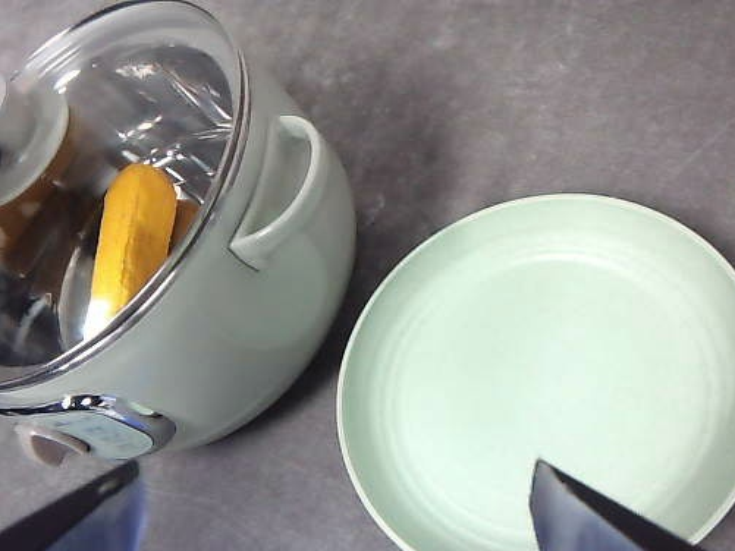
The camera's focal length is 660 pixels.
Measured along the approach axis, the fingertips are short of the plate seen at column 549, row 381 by 18.8 centimetres.
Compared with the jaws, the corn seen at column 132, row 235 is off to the left.
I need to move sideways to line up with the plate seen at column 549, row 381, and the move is 10.6 centimetres right.
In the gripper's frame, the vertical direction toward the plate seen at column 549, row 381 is down.
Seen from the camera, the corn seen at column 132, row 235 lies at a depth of 40.1 centimetres.
